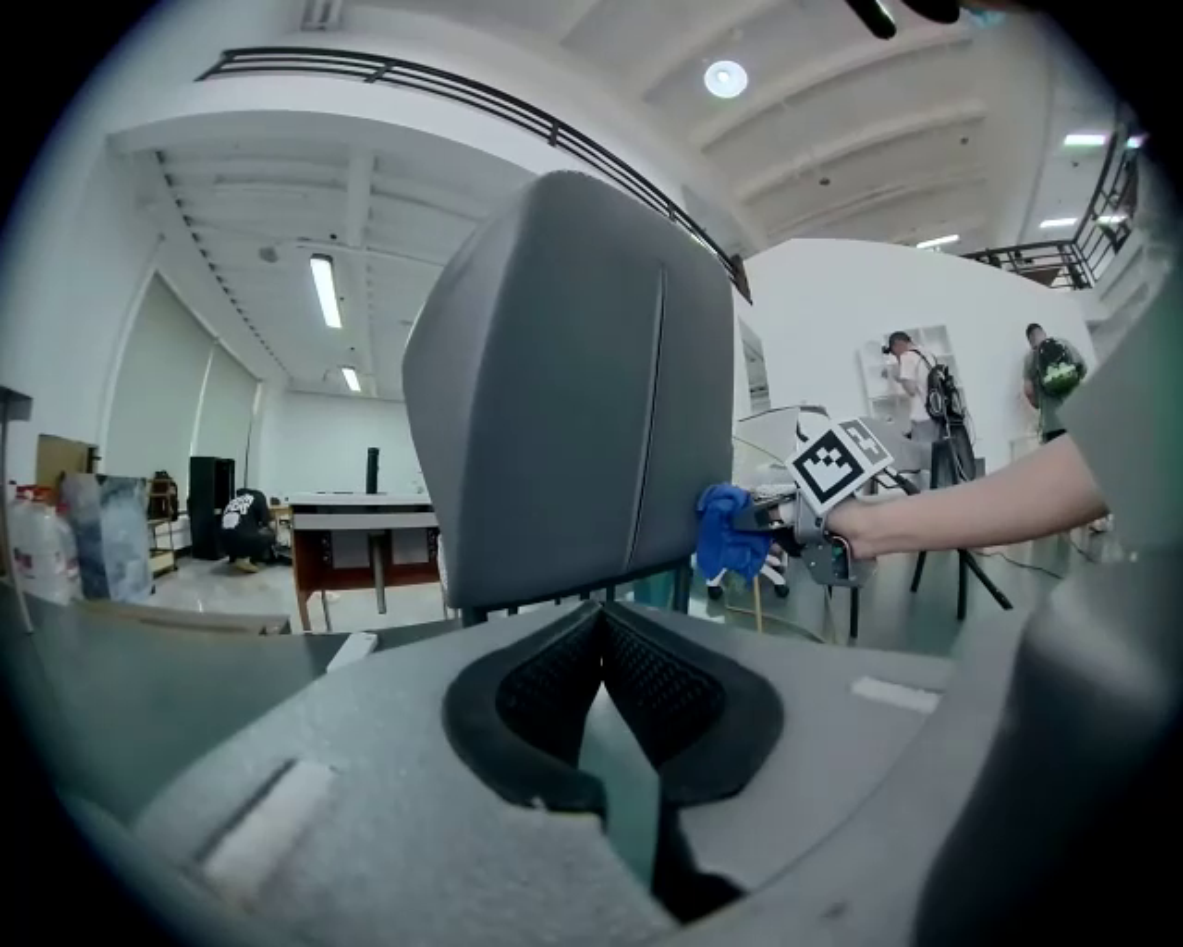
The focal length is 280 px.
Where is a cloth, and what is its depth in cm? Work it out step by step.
Pixel: (725, 548)
Edges: (699, 532), (768, 532)
Size in pixels = 768 - 699 = 69 px
True size: about 9.0 cm
Depth = focal length * true size / size in pixels = 280 * 9.0 / 69 = 36.5 cm
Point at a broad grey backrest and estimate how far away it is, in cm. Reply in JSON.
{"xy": [568, 356], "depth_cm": 21.9}
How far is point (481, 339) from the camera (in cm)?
18.7
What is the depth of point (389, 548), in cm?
109.8
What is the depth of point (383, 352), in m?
3.533
